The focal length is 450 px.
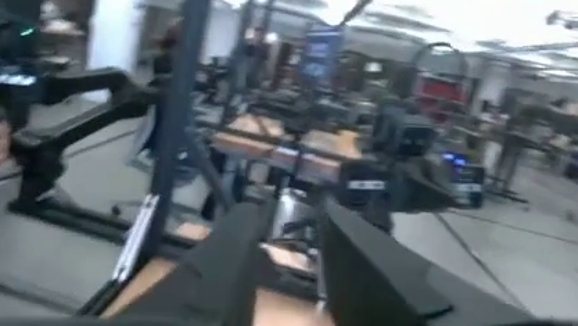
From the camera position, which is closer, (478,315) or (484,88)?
(478,315)

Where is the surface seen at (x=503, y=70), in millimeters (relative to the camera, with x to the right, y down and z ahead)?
(2057, -902, 4586)

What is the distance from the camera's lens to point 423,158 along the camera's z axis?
1.936 ft

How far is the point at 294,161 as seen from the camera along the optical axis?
1.910 meters

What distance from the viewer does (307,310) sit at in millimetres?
756

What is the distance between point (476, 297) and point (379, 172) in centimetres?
51.0

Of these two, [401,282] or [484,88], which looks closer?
[401,282]

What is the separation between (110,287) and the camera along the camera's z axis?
0.659m

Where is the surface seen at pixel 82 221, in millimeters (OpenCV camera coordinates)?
(-384, 109, 804)

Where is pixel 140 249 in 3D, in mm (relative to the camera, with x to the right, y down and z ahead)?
(-251, 145, 742)

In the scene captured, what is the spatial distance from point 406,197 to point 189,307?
51.6 centimetres

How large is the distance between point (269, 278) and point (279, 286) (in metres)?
0.023

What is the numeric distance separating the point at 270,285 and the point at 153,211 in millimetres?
239

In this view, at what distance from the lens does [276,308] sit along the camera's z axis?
2.416 feet

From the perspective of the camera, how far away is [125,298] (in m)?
0.644

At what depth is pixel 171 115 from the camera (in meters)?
0.700

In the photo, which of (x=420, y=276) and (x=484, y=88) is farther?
(x=484, y=88)

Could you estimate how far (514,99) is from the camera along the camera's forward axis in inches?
181.15

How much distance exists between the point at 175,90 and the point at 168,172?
138mm

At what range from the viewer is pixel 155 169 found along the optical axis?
28.79 inches
